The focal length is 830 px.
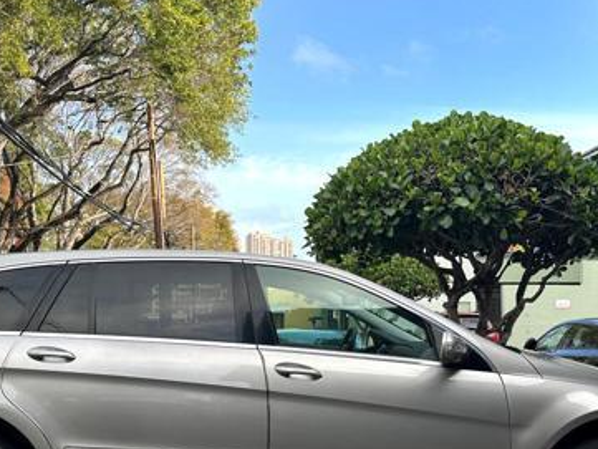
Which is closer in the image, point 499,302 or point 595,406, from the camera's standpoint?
point 595,406

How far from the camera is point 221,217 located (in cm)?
6265

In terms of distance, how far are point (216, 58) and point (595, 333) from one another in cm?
1496

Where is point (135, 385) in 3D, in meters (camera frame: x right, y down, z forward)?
(-0.85, 0.83, 4.24)

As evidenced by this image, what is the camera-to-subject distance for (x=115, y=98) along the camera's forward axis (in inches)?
917

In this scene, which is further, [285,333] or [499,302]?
[499,302]

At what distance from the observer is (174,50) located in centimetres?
1925

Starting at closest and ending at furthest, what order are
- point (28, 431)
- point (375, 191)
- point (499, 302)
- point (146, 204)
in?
point (28, 431)
point (375, 191)
point (499, 302)
point (146, 204)

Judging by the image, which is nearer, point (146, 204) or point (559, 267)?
point (559, 267)

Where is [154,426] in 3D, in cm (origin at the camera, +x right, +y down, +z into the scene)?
(-74, 104, 421)

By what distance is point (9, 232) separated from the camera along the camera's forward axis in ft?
104

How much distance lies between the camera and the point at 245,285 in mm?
4580

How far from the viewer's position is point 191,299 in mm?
4508

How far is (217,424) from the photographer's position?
423 centimetres

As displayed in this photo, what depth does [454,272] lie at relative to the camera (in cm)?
1376

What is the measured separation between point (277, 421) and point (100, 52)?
17.5 meters

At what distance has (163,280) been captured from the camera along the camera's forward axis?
461 cm

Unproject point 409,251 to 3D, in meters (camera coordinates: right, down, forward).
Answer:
(1.71, 0.42, 13.02)

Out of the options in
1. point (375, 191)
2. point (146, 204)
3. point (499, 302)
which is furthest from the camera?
point (146, 204)

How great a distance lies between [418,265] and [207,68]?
37.8ft

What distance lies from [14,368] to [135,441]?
743 mm

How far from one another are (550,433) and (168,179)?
37107 mm

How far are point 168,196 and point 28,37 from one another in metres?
23.6
